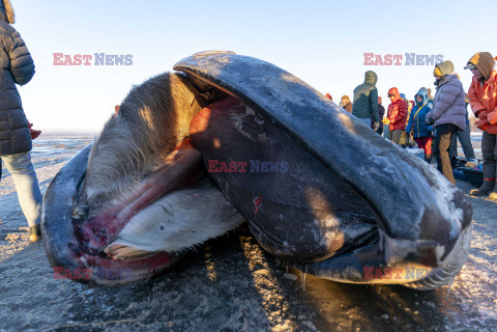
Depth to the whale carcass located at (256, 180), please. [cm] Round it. About 180 centimeters
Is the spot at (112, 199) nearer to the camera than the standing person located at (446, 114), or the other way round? The spot at (112, 199)
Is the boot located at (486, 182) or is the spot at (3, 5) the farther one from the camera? The boot located at (486, 182)
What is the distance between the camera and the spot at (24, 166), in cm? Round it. About 281 centimeters
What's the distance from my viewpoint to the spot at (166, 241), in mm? About 1778 millimeters
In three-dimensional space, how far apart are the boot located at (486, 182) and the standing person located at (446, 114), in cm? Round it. About 96 centimeters
